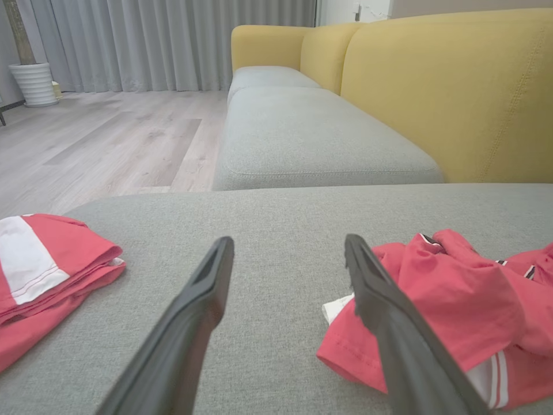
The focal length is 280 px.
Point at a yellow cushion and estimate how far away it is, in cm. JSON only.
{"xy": [493, 84], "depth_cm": 59.4}
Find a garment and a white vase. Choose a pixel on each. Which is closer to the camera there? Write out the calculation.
Garment: at (521, 313), depth ≈ 17.3 cm
White vase: at (32, 75), depth ≈ 247.8 cm
Depths: 17.3 < 247.8
Closer to the camera: garment
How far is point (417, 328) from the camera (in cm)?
6.7
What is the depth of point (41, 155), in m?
1.553
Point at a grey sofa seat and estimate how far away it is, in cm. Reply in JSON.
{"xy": [265, 376], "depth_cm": 20.7}
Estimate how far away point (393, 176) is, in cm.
65.3
